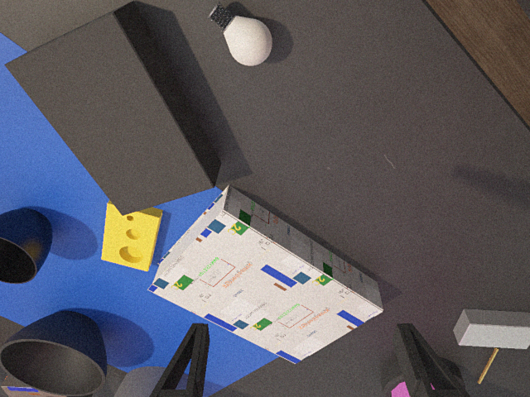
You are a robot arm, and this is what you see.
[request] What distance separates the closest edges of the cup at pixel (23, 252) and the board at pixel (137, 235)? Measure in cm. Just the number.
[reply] 4.1
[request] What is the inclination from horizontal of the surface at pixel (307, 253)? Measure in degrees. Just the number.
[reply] 90
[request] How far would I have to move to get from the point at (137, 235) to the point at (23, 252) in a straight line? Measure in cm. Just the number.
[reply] 10.5
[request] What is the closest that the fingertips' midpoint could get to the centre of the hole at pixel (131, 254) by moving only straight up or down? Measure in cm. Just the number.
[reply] 19.9
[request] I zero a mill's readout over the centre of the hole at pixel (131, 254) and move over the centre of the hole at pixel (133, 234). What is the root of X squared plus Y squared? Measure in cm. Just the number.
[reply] 2.6
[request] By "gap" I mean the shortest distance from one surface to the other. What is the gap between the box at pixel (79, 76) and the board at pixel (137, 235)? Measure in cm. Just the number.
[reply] 1.3
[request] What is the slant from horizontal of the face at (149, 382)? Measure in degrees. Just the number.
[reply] 80
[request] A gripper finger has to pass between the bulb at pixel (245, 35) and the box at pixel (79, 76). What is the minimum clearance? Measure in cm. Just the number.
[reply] 4.0
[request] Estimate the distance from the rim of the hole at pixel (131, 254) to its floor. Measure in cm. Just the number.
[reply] 0.8
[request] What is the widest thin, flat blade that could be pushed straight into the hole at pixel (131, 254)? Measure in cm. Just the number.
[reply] 2.1
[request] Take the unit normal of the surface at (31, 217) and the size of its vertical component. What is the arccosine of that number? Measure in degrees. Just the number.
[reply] 72
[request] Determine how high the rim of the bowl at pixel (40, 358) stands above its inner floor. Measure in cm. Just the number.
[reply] 4.8
